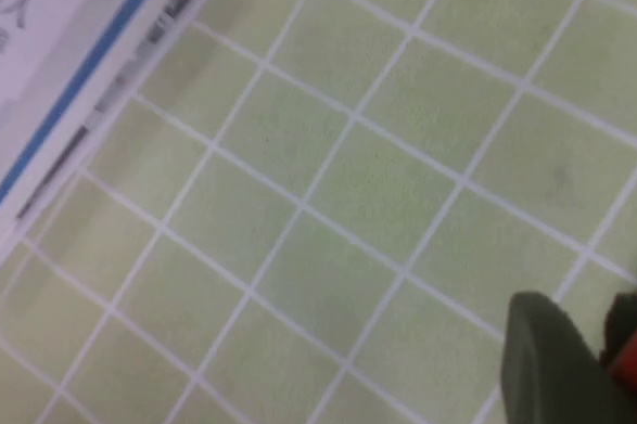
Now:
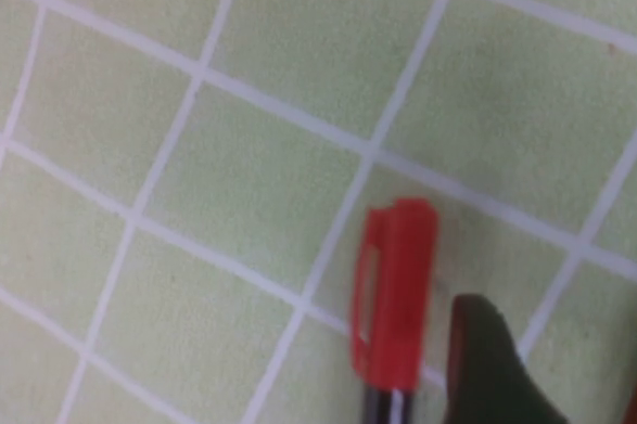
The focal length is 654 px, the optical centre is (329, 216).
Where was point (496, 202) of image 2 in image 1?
[600, 121]
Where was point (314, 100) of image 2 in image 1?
[488, 53]
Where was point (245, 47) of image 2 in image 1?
[446, 18]
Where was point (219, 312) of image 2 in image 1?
[403, 181]
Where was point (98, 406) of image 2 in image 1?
[303, 240]
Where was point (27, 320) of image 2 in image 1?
[260, 181]
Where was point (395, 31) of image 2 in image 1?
[547, 17]
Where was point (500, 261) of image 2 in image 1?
[599, 157]
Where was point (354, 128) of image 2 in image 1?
[513, 71]
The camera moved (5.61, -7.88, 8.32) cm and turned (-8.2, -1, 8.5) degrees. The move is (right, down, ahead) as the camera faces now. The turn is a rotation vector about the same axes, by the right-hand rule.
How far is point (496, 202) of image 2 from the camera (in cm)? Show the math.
In image 1: (600, 121)
Lens distortion: small
With the camera's turn undone = (600, 121) rotated by (8.2, 1, -8.5) degrees = (599, -20)
Shift in y = -20 - 202 = -222 px
Pixels from centre = -20 - 216 = -236 px
Depth = (focal length * move down - pixels from centre * move ahead) / shift = (654 * (-7.88) - (-236) * 8.32) / (-222) = (-5153.52 - (-1963.52)) / (-222) = -3190 / (-222) = 14.4 cm
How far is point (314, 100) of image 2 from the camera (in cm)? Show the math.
In image 1: (488, 53)
Lens distortion: small
With the camera's turn undone = (488, 53) rotated by (8.2, 1, -8.5) degrees = (474, -76)
Shift in y = -76 - 100 = -176 px
Pixels from centre = -76 - 216 = -292 px
Depth = (focal length * move down - pixels from centre * move ahead) / shift = (654 * (-7.88) - (-292) * 8.32) / (-176) = (-5153.52 - (-2429.44)) / (-176) = -2724.08 / (-176) = 15.5 cm
